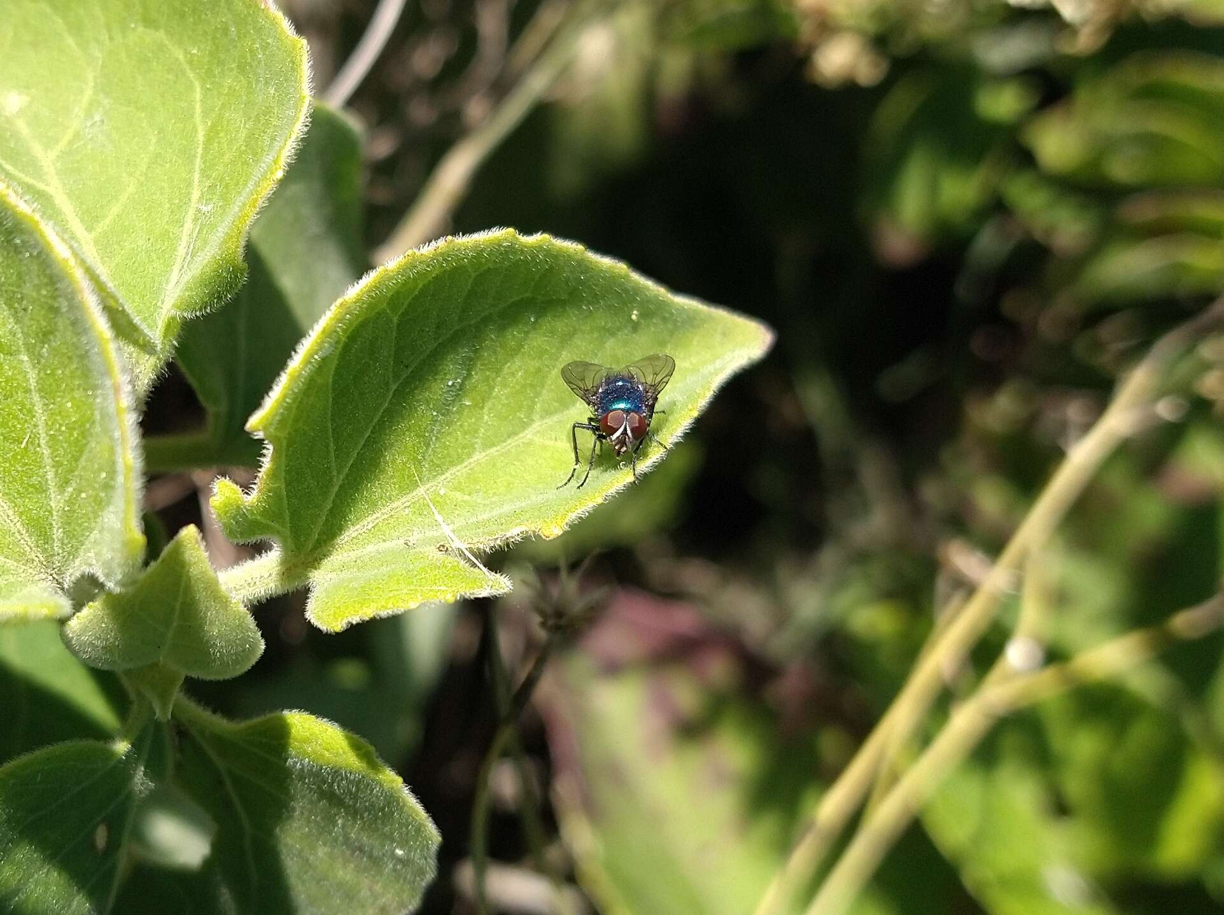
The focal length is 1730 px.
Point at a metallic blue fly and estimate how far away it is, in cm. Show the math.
Pixel: (617, 405)
Endpoints: (559, 488), (647, 356)
Apparent span = √((647 - 559)² + (488 - 356)²) = 159 px
Physical span ≈ 1.1 cm
Distance from the camera = focal length · physical span / apparent span = 1730 · 1.1 / 159 = 12.0 cm
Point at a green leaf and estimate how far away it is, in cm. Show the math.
Pixel: (458, 417)
Endpoints: (228, 579), (664, 290)
Apparent span = √((664 - 228)² + (579 - 290)²) = 523 px
Physical span ≈ 3.1 cm
Distance from the camera = focal length · physical span / apparent span = 1730 · 3.1 / 523 = 10.3 cm
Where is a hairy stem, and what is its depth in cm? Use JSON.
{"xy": [262, 578], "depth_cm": 10.4}
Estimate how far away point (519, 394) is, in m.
0.107
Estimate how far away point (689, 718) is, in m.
0.172
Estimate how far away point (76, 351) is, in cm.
9.2
